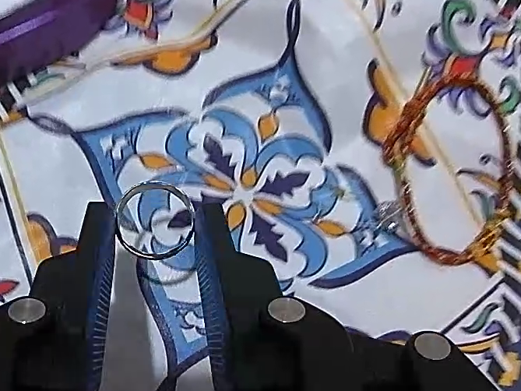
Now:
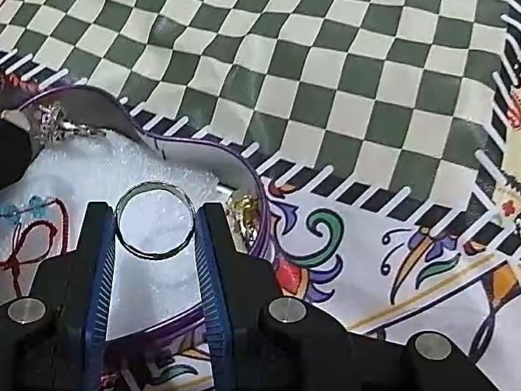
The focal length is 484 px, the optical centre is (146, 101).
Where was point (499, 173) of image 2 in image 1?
out of view
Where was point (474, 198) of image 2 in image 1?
out of view
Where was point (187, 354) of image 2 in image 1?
[57, 65]
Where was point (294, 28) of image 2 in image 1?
out of view
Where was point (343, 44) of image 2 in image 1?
out of view
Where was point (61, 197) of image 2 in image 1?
out of view
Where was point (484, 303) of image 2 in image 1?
out of view
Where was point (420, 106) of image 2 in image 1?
out of view
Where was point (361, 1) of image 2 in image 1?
out of view
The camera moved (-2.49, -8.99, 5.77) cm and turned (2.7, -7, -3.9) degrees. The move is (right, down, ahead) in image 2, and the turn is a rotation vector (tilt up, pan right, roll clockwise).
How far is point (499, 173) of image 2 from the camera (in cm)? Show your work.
Same point in image 1: out of view, so can't triangulate
Depth by eye ≈ 12.3 cm
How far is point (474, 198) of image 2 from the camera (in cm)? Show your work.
Same point in image 1: out of view, so can't triangulate
Depth by eye ≈ 12.4 cm
